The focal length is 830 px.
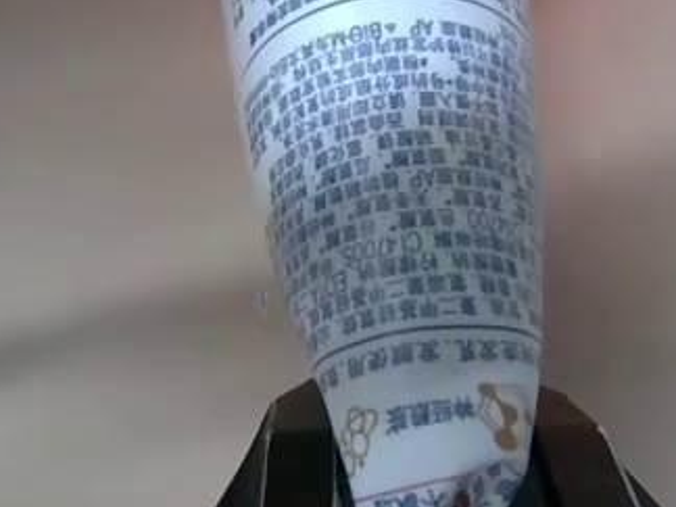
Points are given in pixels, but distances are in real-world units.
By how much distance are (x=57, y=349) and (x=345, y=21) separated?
2.97 inches

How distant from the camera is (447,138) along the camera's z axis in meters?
0.072

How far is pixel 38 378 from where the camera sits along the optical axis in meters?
0.124

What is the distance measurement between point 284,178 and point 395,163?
11 millimetres

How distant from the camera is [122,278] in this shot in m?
0.130

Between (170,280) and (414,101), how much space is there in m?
0.067

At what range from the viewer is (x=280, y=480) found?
0.065 metres

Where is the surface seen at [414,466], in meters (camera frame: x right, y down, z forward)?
(0.006, 0.017, 0.063)

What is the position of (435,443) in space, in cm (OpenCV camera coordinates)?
(0.8, 1.5, 6.3)

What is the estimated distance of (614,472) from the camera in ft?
0.220

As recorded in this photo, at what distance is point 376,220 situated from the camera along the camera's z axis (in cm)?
6.9

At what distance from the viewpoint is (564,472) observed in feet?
0.217

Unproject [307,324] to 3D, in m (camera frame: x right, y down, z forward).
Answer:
(-0.003, 0.006, 0.071)

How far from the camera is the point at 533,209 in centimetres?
7.8

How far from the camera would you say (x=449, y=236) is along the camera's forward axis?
0.225 feet
